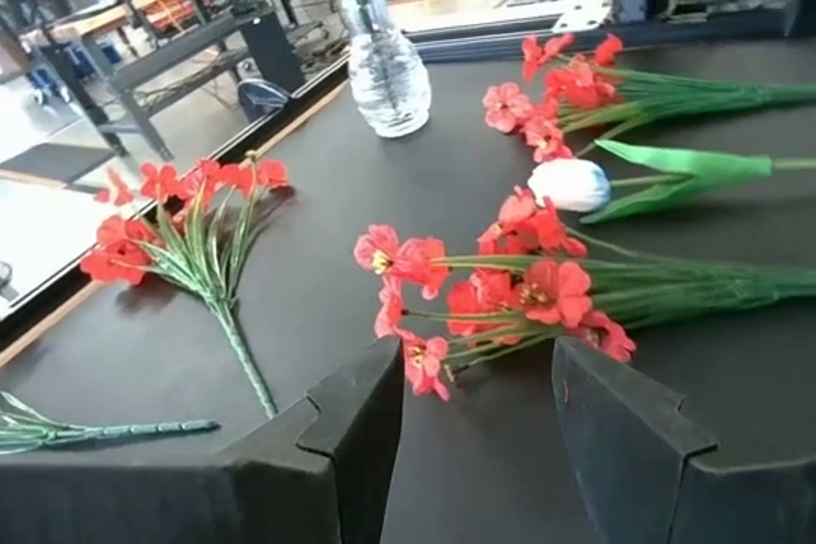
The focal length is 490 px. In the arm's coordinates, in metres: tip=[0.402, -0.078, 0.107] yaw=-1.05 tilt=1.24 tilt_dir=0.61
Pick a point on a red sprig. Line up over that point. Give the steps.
Red sprig: pixel (499, 287)
Spot straight below the gripper: below the image
Offset right in the image ≈ 0.001 m
Offset up in the image ≈ 0.112 m
Image right, in the arm's axes = (cos(yaw), sin(yaw)) = (cos(-1.05), sin(-1.05)) = (0.498, -0.867)
Image up, in the arm's axes = (-sin(yaw), cos(yaw)) = (0.867, 0.498)
Move = offset right · image right + offset up · image up = 0.001 · (0.498, -0.867) + 0.112 · (0.867, 0.498) = (0.098, 0.055) m
Goal = tip + move = (0.402, -0.078) + (0.098, 0.055) = (0.500, -0.023) m
Length of the move = √(0.098² + 0.055²) = 0.112 m
Already lined up (within 0.02 m)? 0.112 ≥ 0.02, so no
